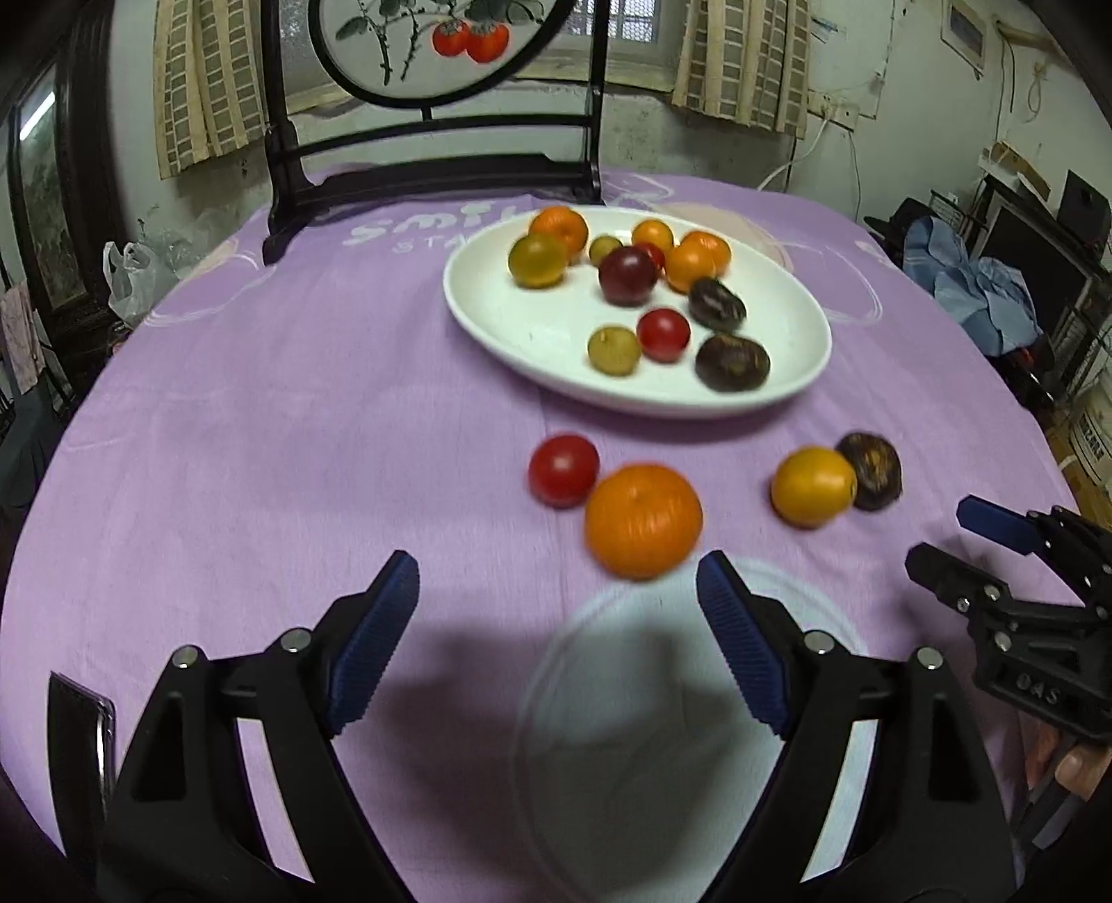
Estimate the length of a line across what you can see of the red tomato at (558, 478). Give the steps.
Physical size ~ 3.1 cm
Endpoints: (546, 504), (580, 435)
Size in pixels = sqrt((580 - 546)**2 + (504 - 435)**2) = 77 px
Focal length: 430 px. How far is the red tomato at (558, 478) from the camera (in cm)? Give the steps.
Distance from the camera = focal length * physical size / size in pixels = 430 * 3.1 / 77 = 17.3 cm
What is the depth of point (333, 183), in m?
0.37
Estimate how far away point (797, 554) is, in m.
0.17
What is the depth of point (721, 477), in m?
0.19
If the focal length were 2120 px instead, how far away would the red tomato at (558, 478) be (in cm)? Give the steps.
Distance from the camera = focal length * physical size / size in pixels = 2120 * 3.1 / 77 = 85.4 cm
